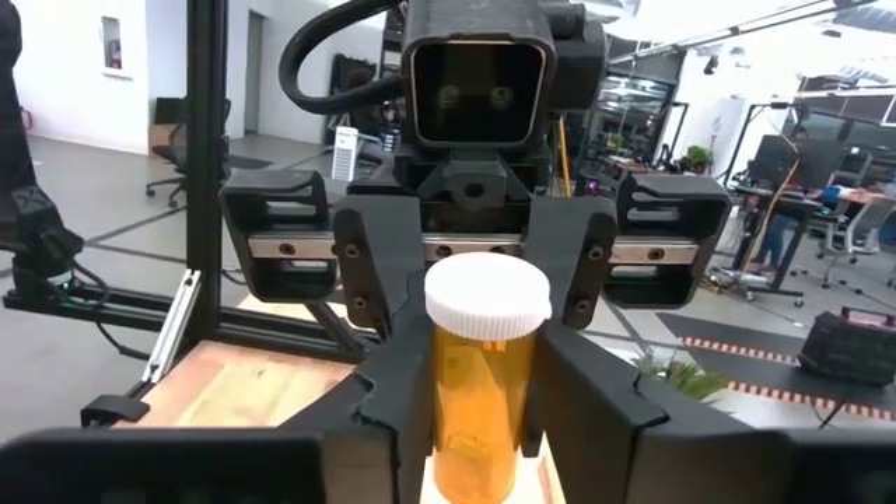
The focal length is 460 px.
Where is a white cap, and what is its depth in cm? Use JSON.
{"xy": [486, 287], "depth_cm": 9.6}
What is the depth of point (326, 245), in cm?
17.5
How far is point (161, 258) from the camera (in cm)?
277.9
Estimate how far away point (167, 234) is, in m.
3.129
